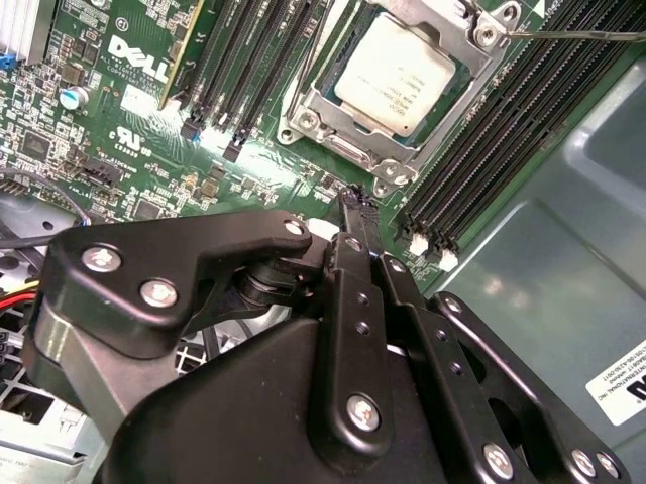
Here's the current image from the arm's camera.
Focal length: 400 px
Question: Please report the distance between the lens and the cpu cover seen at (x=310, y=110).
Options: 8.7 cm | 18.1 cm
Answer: 18.1 cm

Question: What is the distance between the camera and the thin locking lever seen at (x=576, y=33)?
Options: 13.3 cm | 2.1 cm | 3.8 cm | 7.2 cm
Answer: 13.3 cm

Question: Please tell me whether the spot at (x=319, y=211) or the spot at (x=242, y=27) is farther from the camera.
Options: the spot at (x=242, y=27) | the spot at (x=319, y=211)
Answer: the spot at (x=319, y=211)

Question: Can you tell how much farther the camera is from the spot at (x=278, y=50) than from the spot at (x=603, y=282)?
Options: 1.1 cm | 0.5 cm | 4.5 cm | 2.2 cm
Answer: 2.2 cm

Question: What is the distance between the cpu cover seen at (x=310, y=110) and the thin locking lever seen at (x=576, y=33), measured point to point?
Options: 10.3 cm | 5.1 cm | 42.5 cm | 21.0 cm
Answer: 10.3 cm

